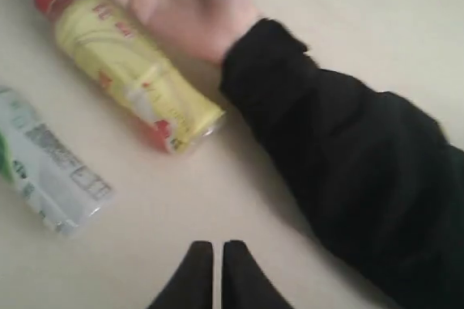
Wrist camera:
(1) From where this photo was taken, how far away is the sleeve at (363, 192)?
Solution: Roughly 12.9 inches.
(2) Move the end effector until it points at the yellow bottle at (135, 70) — how far in each direction, sideways and vertical?
Solution: Left by 2.7 inches, up by 1.0 inches.
(3) How far must the arm move sideways so the gripper is aligned with the white bottle at (30, 155)?
Solution: Left by 5.8 inches.
(4) Relative to the gripper, is the sleeve at (363, 192) on the left? Answer yes or no.
Solution: No.
(5) Moving forward 6 inches along where it's aimed, does the hand stay short of the white bottle at (30, 155)? Answer yes or no.
Solution: Yes.
(6) What is the remaining forward travel for the fingers to reach the yellow bottle at (135, 70)?
Solution: Roughly 10.0 inches.
